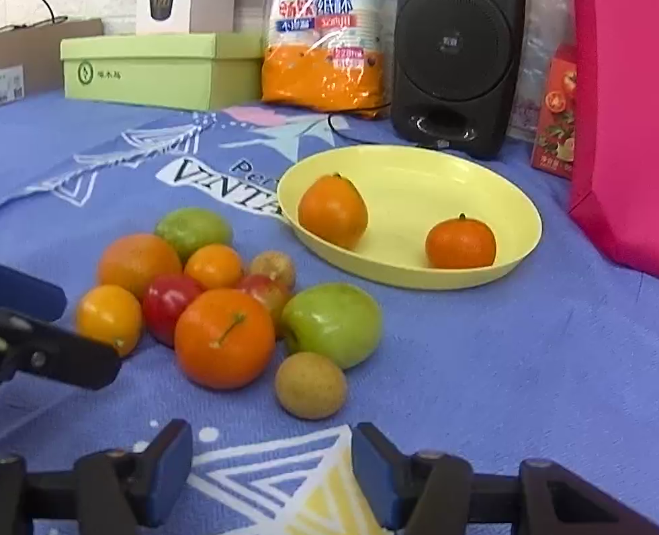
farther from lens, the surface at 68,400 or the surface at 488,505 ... The surface at 68,400.
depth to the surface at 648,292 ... 29.8 centimeters.
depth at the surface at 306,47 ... 53.3 centimeters.
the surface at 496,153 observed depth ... 47.0 centimeters.
